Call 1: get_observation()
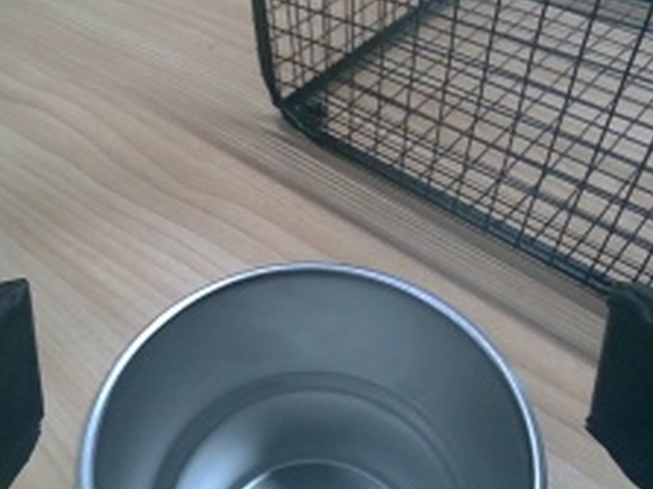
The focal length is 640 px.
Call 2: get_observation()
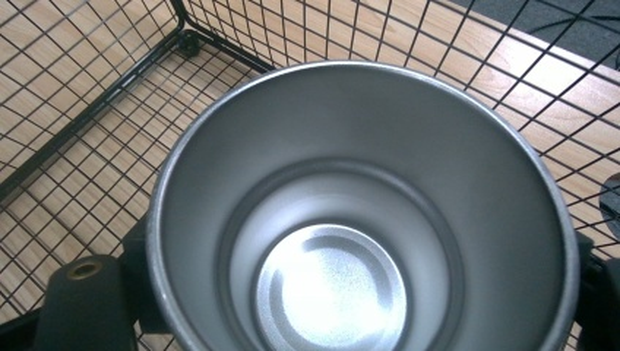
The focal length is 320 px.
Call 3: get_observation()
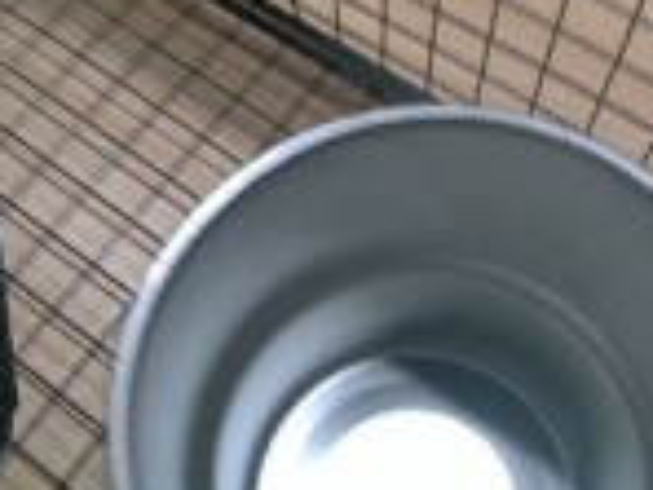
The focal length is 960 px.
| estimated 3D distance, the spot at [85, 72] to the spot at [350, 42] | 6.7 cm |
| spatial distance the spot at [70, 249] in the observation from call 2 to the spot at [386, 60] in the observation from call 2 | 20.9 cm |
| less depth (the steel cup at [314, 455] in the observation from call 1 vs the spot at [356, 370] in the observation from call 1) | the spot at [356, 370] in the observation from call 1 |
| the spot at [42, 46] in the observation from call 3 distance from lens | 24.2 cm |
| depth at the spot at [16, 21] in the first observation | 38.7 cm |
